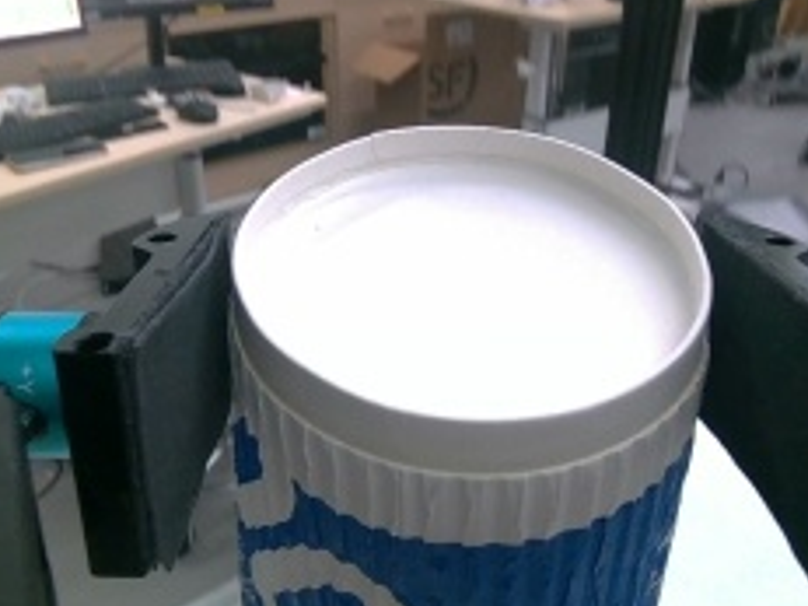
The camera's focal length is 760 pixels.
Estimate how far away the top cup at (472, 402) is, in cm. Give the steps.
Actual size: about 5.3 cm
Opposite edges: (232, 402), (697, 402)
Apparent size = 697 - 232 = 465 px
Distance = focal length * actual size / apparent size = 760 * 5.3 / 465 = 8.7 cm
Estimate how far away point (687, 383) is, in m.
0.084
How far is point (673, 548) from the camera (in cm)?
59.0
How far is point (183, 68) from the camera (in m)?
1.846
